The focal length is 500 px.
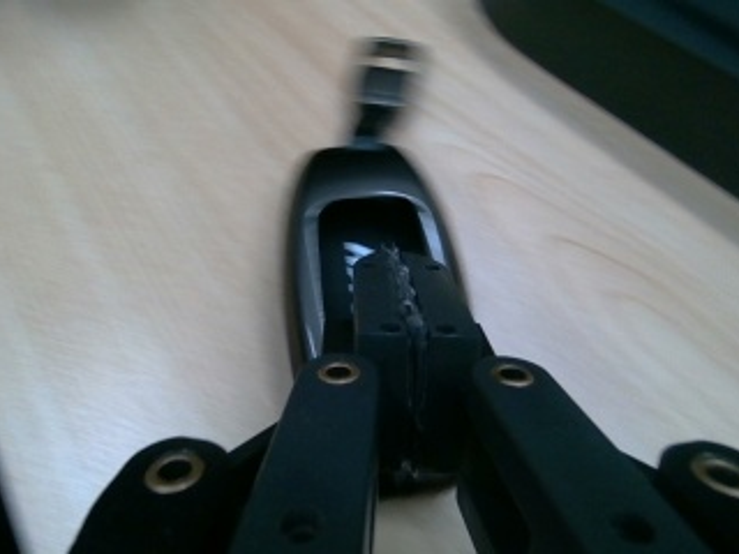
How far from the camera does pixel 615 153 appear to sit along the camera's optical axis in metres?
0.16

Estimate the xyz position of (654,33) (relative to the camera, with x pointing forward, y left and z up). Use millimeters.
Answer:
(143, -80, 69)

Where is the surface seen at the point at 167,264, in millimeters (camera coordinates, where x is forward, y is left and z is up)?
(129, 53, 3)

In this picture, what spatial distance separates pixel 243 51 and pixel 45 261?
0.10 m

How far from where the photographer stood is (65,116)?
0.16 m

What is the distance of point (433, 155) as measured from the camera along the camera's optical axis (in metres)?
0.15

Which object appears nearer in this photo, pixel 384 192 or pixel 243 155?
pixel 384 192

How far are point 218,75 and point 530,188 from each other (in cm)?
11.1

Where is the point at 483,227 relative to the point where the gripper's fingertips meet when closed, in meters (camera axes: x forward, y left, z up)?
(0.027, -0.026, 0.022)

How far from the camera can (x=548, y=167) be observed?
0.502 feet

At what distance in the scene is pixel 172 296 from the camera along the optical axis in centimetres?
12.4

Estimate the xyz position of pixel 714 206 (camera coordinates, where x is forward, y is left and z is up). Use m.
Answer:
(0.147, -0.100, 0.020)

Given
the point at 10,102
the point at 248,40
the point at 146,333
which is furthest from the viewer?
the point at 248,40

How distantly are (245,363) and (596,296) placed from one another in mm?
89

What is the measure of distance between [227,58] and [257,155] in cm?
5.1

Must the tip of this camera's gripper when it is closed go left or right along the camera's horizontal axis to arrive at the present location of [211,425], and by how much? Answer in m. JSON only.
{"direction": "left", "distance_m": 0.040}

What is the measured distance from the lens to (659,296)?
5.11 inches

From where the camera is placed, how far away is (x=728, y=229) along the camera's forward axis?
14.3 centimetres

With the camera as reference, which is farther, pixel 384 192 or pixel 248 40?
pixel 248 40

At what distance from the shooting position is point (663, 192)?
149 mm

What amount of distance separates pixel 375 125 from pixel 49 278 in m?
0.10

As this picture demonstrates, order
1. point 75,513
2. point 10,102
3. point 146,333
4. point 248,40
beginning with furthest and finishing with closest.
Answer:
1. point 248,40
2. point 10,102
3. point 146,333
4. point 75,513

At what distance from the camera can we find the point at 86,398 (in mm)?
109

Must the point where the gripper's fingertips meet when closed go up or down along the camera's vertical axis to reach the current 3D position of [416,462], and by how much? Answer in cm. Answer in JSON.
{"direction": "down", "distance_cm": 2.1}

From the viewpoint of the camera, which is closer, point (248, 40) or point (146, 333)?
point (146, 333)

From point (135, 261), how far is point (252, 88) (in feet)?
0.25

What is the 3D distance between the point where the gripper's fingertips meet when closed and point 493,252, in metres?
0.04
